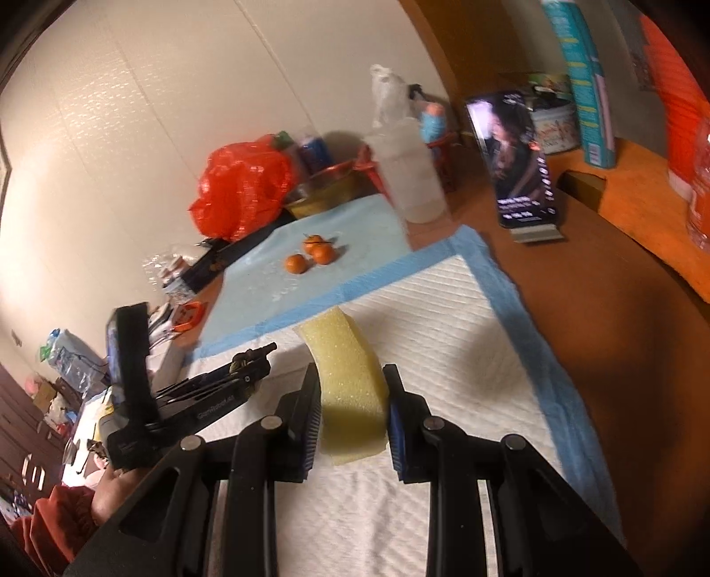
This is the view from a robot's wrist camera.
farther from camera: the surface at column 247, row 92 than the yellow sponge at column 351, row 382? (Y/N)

Y

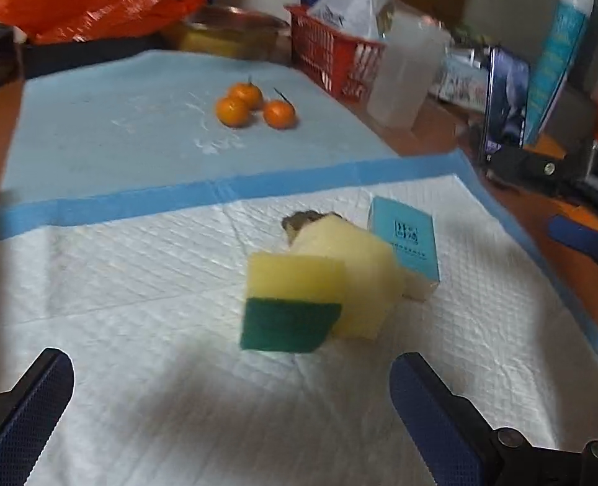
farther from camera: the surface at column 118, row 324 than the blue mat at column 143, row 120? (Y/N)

N

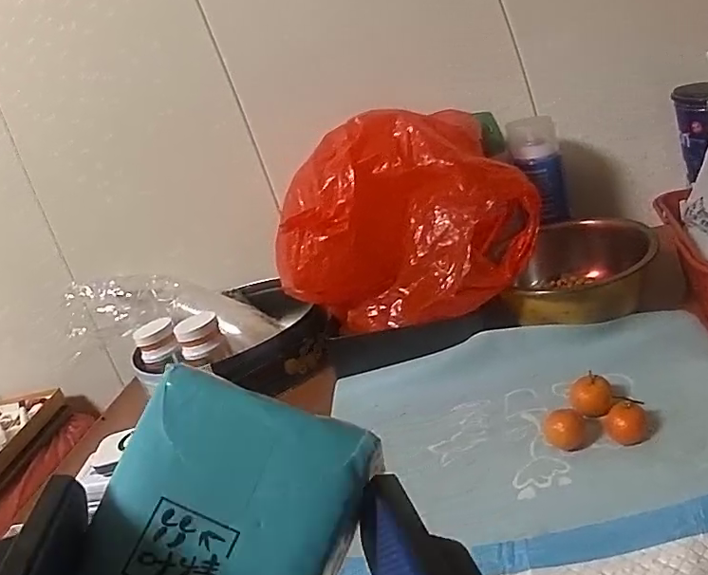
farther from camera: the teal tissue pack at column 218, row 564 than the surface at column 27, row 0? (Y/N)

N

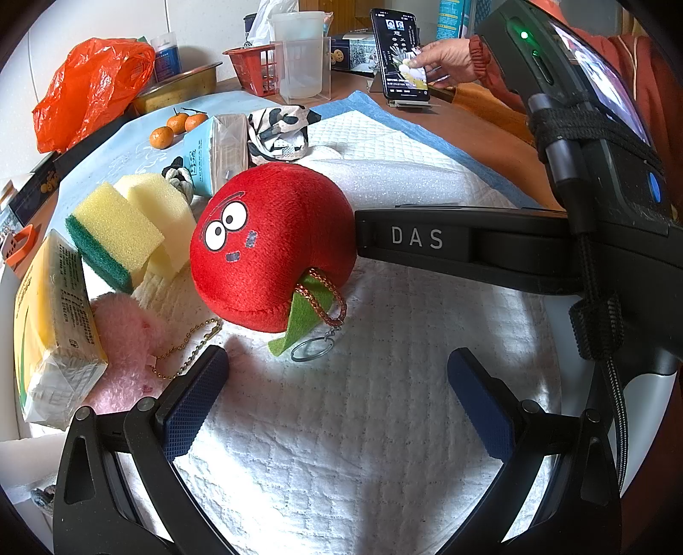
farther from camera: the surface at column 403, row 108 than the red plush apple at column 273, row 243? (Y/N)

Y

